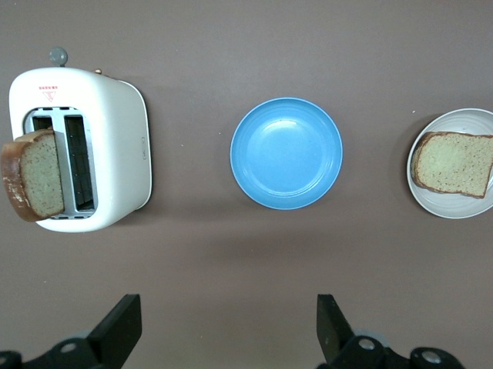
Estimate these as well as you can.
- Splitting the photo down the middle, which half would be safe to throw away if the toaster is needed, right or left?
= right
- If the camera wanted to lean toward the toaster, which way would it lean, left or right?
= left
